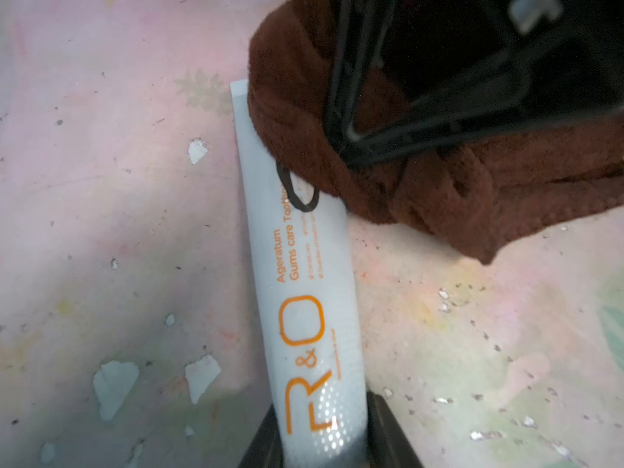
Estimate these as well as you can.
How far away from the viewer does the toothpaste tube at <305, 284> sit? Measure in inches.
Its depth is about 3.3 inches.
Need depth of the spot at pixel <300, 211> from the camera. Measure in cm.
I'd say 9.1 centimetres.
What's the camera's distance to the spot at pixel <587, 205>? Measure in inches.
It's roughly 3.7 inches from the lens.
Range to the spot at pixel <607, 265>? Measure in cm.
Estimated at 9.6 centimetres.
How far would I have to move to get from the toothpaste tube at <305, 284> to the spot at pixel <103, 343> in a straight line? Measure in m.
approx 0.091 metres
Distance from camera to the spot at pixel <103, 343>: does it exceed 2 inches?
yes
